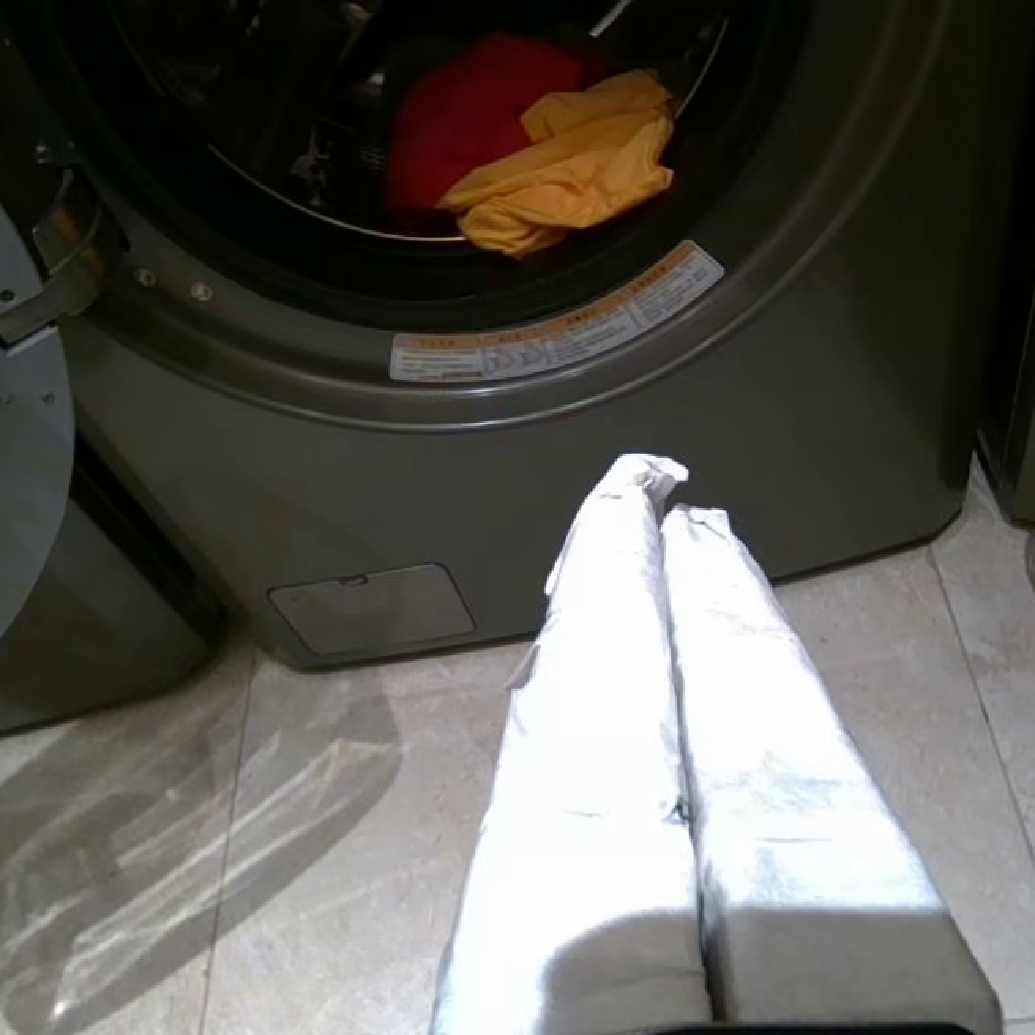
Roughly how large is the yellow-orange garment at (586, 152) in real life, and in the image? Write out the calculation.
True size ≈ 16.9 cm
Endpoints: (458, 217), (671, 110)
Apparent size = √((671 − 458)² + (217 − 110)²) = 238 px
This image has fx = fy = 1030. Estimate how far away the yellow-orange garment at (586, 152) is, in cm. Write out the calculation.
Depth = focal length × true size / apparent size = 1030 × 16.9 / 238 = 73.1 cm
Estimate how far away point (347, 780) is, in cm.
93.9
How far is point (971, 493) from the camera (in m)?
0.972
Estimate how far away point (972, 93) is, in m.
0.596
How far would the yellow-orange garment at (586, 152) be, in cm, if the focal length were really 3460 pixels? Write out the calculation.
Depth = focal length × true size / apparent size = 3460 × 16.9 / 238 = 245.7 cm
